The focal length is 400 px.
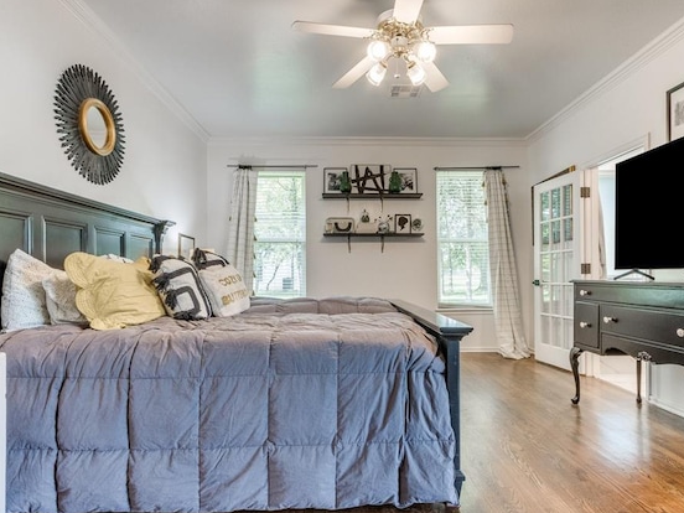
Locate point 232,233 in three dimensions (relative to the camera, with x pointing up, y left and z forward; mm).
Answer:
(259, 1261, 4551)

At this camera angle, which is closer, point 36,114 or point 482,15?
point 36,114

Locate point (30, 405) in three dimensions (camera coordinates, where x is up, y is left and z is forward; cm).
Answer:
(-52, 108, 133)

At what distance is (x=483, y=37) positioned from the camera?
86.4 inches

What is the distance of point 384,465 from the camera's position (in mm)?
1439

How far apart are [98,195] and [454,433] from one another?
8.16 feet

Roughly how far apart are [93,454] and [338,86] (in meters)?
2.47

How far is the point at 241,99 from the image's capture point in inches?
143

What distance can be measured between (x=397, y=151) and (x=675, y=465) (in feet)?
12.3

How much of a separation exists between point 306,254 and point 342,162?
1.16 meters

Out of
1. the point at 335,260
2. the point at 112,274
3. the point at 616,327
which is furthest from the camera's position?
the point at 335,260

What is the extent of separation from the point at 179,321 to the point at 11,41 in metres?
1.54

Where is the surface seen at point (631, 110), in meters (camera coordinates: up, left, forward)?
(1.12, -2.24, 3.19)

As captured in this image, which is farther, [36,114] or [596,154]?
[596,154]

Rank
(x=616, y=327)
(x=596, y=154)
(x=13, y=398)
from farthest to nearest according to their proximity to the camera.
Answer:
1. (x=596, y=154)
2. (x=616, y=327)
3. (x=13, y=398)

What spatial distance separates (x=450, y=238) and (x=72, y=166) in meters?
3.84

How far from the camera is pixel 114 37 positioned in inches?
104

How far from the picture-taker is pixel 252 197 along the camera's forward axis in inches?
181

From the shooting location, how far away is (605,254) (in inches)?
148

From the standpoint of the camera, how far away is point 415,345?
149 cm

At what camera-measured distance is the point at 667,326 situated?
2097mm

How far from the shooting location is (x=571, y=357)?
288 cm

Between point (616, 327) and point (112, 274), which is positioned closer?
point (112, 274)
